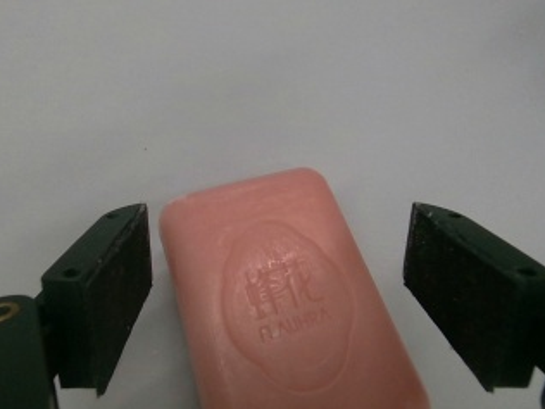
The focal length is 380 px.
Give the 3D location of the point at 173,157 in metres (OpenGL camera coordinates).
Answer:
(-0.039, 0.018, -0.142)

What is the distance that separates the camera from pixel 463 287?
0.262ft

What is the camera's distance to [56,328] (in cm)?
6.2

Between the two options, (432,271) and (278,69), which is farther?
(278,69)

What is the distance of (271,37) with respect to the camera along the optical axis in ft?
0.59

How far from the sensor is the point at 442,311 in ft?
0.28

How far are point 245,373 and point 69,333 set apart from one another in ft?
0.13

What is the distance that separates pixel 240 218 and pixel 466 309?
0.06 m

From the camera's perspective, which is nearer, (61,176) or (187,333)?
(187,333)

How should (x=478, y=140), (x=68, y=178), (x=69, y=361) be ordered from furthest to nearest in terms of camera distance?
(x=478, y=140)
(x=68, y=178)
(x=69, y=361)

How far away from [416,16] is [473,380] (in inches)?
6.76

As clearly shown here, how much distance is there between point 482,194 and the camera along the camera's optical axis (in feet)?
0.50

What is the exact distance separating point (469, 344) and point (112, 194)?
11.6 centimetres

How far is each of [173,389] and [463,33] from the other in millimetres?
209

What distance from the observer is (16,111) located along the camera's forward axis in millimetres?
143

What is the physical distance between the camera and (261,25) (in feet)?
0.60

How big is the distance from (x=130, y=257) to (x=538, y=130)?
178 millimetres

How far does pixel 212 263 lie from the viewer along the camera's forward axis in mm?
95

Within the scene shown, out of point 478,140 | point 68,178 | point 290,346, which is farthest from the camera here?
point 478,140

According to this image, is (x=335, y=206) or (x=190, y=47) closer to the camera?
(x=335, y=206)

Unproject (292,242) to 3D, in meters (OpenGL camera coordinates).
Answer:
(0.005, -0.010, -0.100)

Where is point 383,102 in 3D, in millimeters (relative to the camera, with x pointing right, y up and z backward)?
(48, 45, -169)

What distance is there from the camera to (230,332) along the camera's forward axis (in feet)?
0.29
